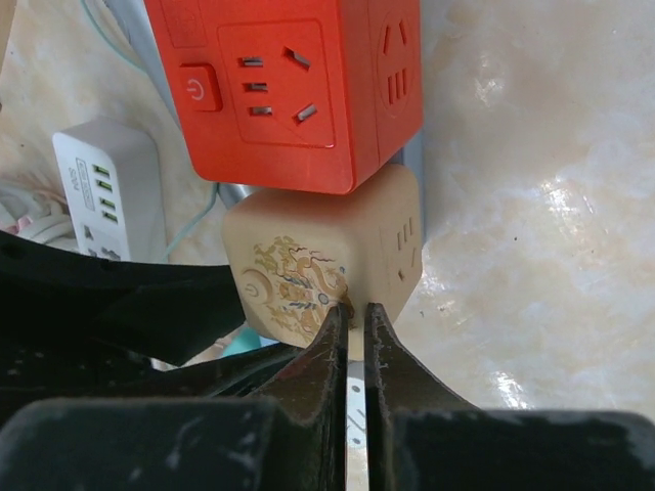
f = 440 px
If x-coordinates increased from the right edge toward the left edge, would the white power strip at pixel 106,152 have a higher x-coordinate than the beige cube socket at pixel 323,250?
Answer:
yes
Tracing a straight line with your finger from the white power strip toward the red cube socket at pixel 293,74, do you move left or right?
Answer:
right
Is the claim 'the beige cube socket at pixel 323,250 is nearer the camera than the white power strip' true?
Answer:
yes
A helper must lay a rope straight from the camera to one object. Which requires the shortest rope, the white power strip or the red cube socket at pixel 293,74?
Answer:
the red cube socket
